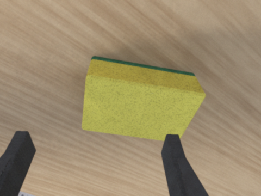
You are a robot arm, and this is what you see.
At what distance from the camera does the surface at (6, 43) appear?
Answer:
Somewhere near 17.4 cm.
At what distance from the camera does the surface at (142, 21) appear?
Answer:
Somewhere near 16.7 cm.
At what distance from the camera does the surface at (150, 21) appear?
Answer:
Somewhere near 16.8 cm.
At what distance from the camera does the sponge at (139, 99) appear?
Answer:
Somewhere near 17.3 cm.
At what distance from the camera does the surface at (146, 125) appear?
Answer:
Somewhere near 19.4 cm.
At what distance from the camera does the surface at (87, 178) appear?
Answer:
Somewhere near 33.3 cm.
